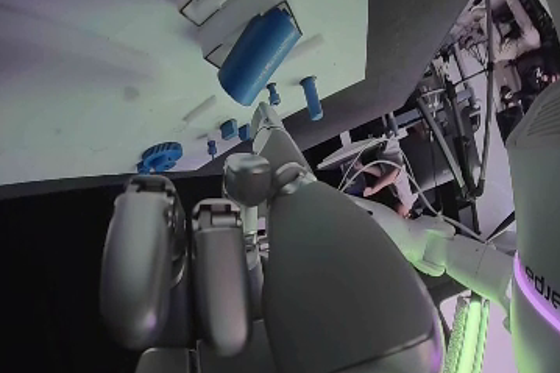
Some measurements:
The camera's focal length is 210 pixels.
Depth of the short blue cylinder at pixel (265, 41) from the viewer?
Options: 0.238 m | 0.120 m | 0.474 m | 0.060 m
0.120 m
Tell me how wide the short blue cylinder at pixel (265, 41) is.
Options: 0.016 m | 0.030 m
0.030 m
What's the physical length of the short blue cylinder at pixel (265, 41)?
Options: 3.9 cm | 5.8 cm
5.8 cm
